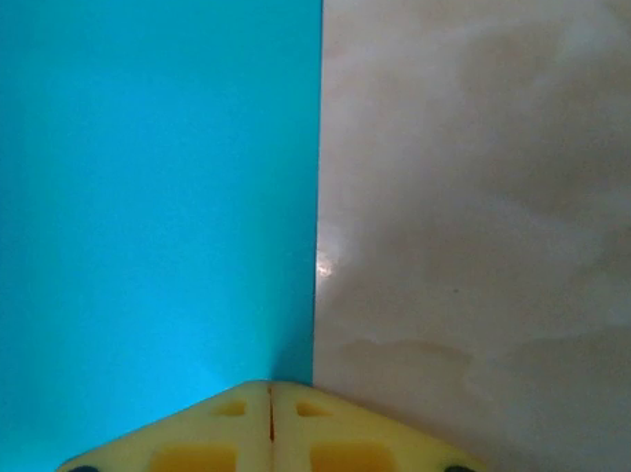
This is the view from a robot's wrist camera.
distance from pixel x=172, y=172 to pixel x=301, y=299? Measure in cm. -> About 2.9 centimetres
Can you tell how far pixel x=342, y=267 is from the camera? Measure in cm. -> About 7.8 centimetres
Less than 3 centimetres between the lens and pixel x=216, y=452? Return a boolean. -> False
